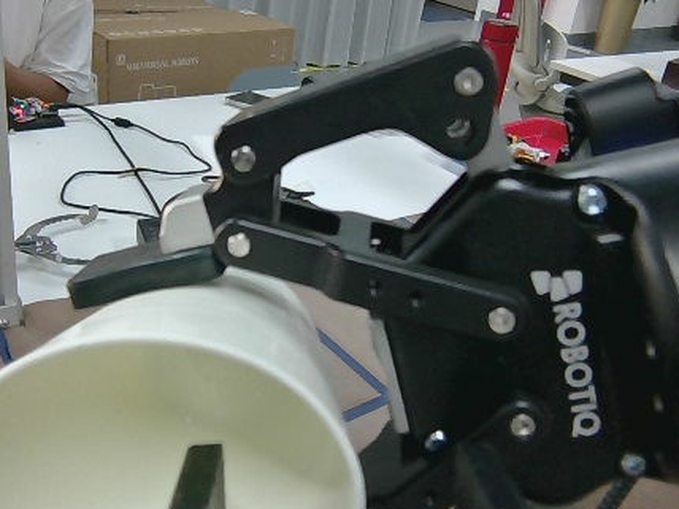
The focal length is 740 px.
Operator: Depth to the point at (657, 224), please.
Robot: roughly 158 mm
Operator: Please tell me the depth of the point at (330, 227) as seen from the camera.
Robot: roughly 193 mm
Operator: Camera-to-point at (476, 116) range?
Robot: roughly 174 mm
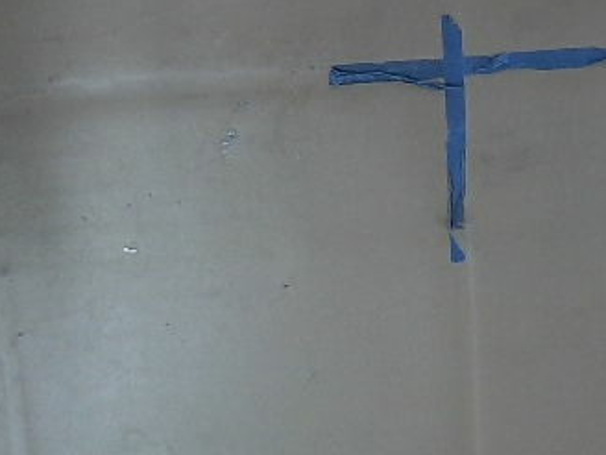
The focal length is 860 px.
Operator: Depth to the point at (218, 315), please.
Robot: roughly 469 mm
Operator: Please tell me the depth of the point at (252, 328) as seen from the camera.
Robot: roughly 469 mm
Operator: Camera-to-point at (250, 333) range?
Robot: roughly 470 mm
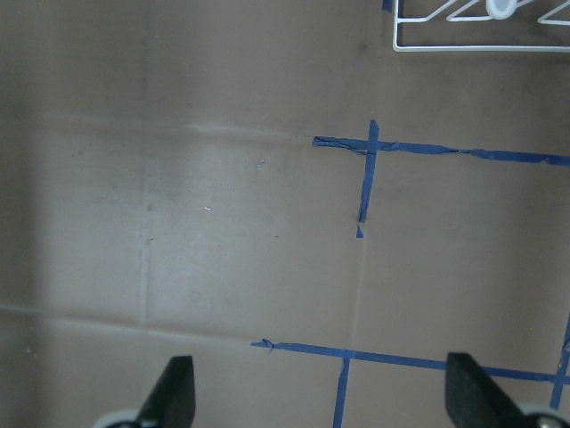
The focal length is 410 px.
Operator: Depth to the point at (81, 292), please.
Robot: roughly 506 mm
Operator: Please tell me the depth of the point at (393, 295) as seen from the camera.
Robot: roughly 468 mm
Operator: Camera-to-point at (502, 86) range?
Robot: roughly 421 mm
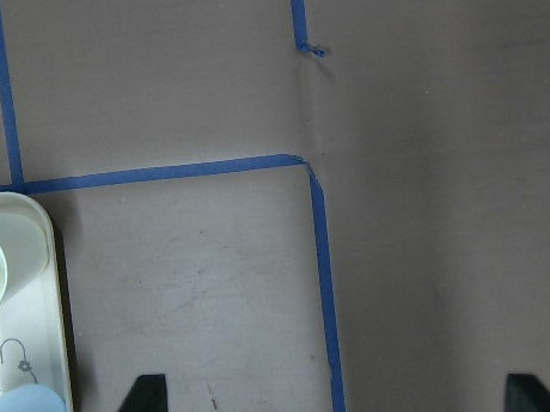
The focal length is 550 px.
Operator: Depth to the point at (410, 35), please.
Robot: roughly 423 mm
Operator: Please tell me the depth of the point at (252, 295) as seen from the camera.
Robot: roughly 455 mm
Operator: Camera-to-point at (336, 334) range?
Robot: roughly 454 mm
